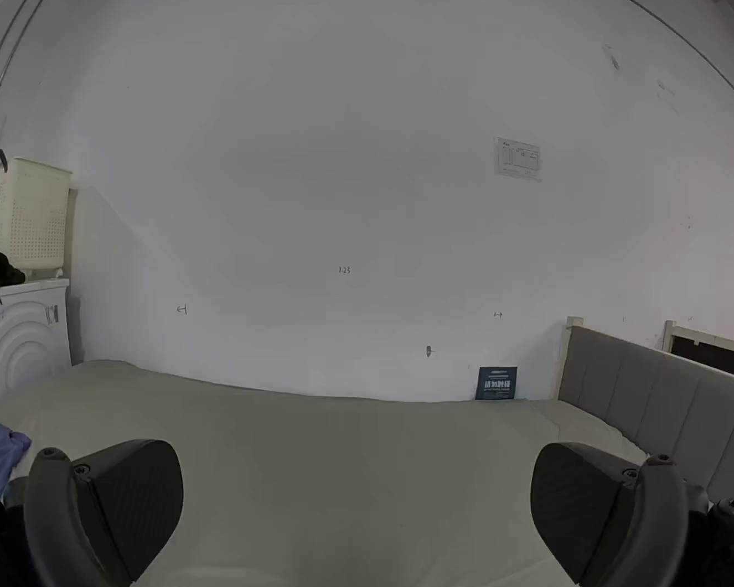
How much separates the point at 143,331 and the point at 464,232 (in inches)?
53.44

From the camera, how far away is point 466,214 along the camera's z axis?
1.114m

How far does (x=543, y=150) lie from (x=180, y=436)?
1620 mm

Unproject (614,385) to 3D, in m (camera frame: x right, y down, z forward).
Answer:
(0.797, 0.299, 0.784)

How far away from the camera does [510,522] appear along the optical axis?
47.1 cm

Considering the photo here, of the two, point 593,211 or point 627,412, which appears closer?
point 627,412

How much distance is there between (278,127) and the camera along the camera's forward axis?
1.062 m

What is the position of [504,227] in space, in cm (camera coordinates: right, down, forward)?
(52.7, -25.2, 112.2)

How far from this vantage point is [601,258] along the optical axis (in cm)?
114.4

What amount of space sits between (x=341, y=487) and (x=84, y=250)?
1480mm

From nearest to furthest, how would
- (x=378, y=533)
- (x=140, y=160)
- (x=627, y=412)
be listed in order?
(x=378, y=533) < (x=627, y=412) < (x=140, y=160)

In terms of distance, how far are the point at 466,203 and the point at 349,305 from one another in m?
0.578

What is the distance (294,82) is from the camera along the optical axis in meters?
1.046

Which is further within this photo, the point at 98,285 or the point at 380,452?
the point at 98,285

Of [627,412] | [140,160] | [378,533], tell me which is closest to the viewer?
[378,533]

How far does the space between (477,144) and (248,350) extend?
118.5 centimetres

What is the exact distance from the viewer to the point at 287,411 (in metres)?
0.937

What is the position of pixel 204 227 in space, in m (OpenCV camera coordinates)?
(-0.621, -0.251, 1.085)

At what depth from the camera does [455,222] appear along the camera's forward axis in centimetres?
111.5

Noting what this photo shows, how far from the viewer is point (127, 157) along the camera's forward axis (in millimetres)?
1043

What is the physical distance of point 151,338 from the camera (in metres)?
1.108

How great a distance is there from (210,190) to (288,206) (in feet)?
1.087

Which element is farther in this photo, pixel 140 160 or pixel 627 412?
pixel 140 160
